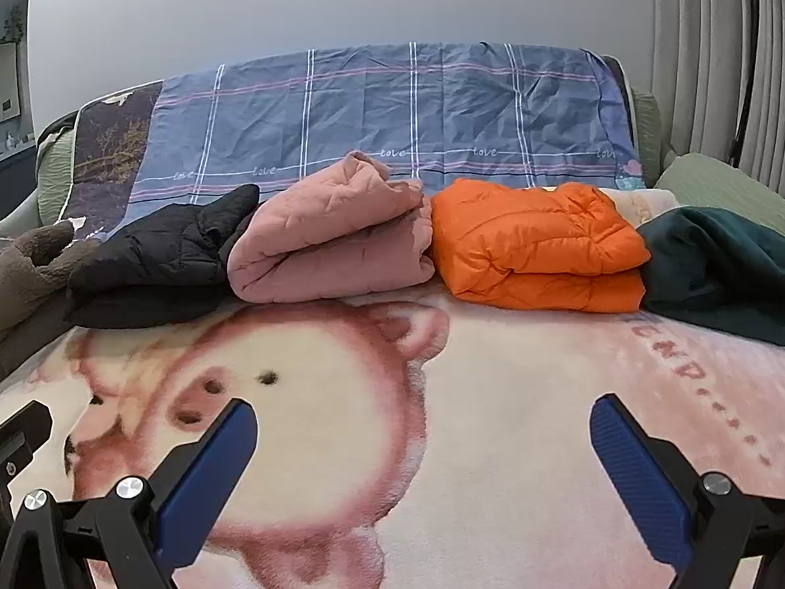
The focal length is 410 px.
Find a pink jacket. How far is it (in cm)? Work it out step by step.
Pixel: (346, 230)
Edge pixels: (241, 236), (430, 214)
Size in the image = √((430 − 241)² + (236 − 214)²) = 190 px
True size ≈ 22.6 cm
Distance from the camera = focal length × true size / size in the image = 410 × 22.6 / 190 = 48.8 cm
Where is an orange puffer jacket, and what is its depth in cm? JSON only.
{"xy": [510, 247], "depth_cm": 42.5}
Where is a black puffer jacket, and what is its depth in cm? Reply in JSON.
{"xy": [160, 268], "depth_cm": 39.1}
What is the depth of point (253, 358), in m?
0.380
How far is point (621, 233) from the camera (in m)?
0.436
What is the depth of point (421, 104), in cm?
112.4
